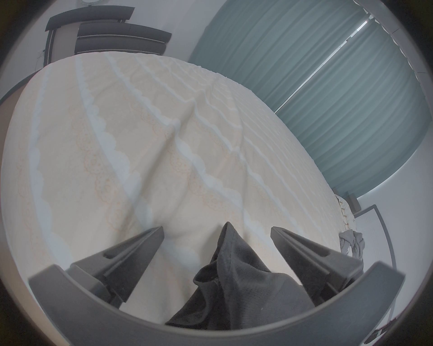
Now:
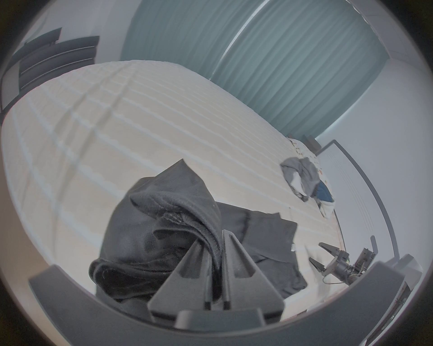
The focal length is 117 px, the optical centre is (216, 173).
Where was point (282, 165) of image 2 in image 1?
[340, 237]
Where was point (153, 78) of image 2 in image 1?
[252, 109]
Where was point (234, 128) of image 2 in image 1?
[318, 194]
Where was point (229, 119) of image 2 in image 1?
[313, 181]
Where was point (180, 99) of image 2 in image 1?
[285, 151]
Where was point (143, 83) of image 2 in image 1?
[249, 114]
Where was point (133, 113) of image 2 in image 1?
[268, 175]
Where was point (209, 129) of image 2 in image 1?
[312, 202]
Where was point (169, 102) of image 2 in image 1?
[282, 156]
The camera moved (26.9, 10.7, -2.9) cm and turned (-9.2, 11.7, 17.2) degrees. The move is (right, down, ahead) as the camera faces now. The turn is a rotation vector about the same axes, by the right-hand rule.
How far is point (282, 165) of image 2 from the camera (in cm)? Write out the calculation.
Match in image 1: (340, 237)
Lens distortion: too large to triangulate
Estimated depth ≈ 55.8 cm
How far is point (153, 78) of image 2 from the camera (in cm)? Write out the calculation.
Match in image 1: (252, 109)
Lens distortion: too large to triangulate
Estimated depth ≈ 42.8 cm
